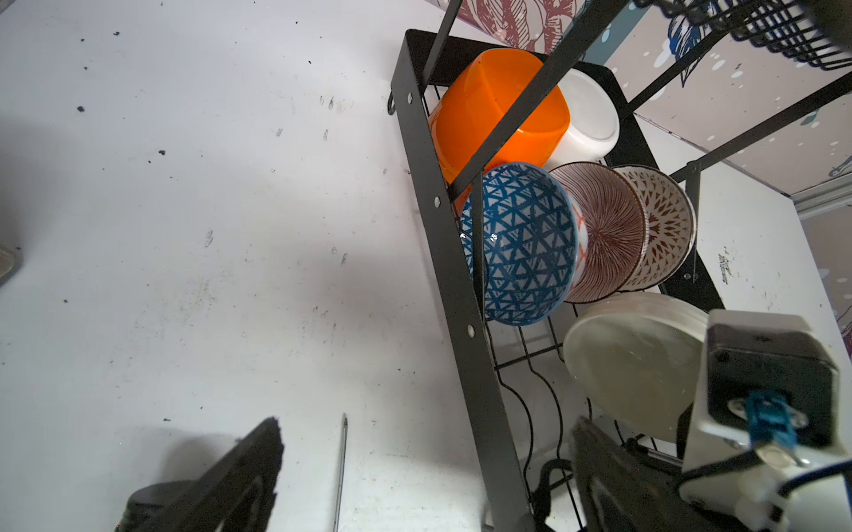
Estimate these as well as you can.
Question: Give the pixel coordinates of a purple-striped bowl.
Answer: (608, 231)

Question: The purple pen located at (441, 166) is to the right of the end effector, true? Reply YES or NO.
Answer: Not visible.

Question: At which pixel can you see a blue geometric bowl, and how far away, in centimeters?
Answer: (525, 244), 23 centimetres

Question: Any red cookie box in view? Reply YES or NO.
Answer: NO.

